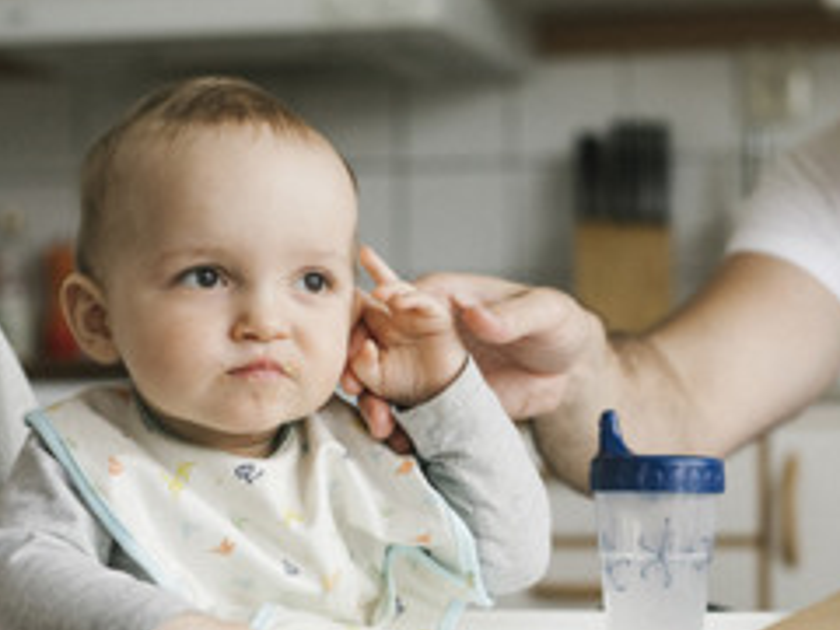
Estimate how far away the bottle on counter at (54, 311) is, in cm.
341.8
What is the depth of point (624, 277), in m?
3.244
